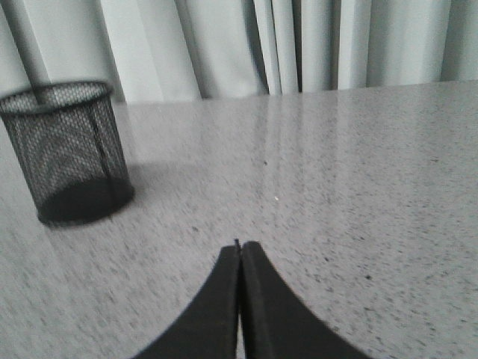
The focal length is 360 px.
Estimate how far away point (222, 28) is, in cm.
59.7
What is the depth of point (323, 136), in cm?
42.0
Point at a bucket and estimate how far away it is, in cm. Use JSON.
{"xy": [67, 149], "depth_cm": 27.1}
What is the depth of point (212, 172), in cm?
36.3
